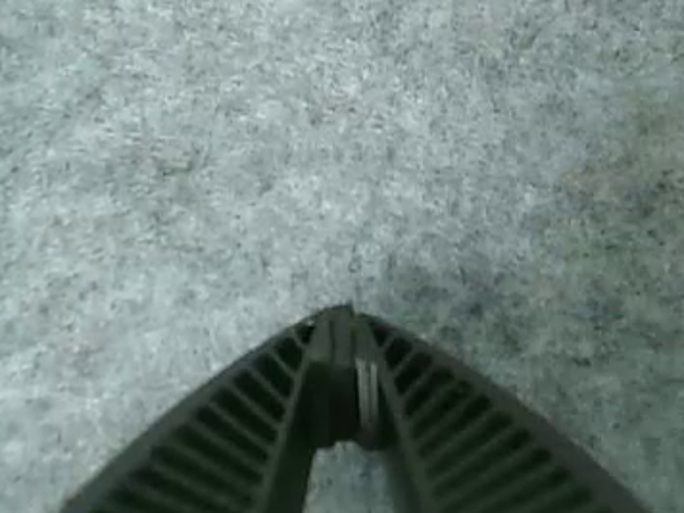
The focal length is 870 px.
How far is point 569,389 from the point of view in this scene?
153mm

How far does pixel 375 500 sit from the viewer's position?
0.15m

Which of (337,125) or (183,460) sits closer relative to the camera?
(183,460)

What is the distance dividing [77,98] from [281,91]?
0.04 m

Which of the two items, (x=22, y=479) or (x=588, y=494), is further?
(x=22, y=479)

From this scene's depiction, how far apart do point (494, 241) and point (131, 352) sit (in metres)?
0.07

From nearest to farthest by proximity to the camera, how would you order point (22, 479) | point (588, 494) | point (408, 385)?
point (588, 494), point (408, 385), point (22, 479)

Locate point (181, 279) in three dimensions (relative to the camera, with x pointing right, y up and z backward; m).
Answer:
(-0.029, -0.004, -0.158)

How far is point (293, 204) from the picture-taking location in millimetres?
161

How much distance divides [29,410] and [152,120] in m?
0.06

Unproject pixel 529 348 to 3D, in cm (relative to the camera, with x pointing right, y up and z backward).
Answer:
(3.3, -1.6, -15.4)

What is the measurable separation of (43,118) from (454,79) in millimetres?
78

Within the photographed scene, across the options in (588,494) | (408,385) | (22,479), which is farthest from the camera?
(22,479)

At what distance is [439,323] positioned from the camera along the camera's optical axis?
156mm

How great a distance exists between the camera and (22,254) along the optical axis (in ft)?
0.53

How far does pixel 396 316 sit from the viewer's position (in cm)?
15.6

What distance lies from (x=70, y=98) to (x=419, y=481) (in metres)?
0.11

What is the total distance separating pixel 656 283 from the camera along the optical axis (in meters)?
0.16

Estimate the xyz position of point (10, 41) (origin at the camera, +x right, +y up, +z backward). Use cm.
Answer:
(-6.4, 4.2, -17.0)

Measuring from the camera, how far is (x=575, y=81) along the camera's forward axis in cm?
16.6

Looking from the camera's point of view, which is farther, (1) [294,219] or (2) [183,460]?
(1) [294,219]

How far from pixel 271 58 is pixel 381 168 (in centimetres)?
3.1

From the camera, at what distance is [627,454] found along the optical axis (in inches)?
5.91
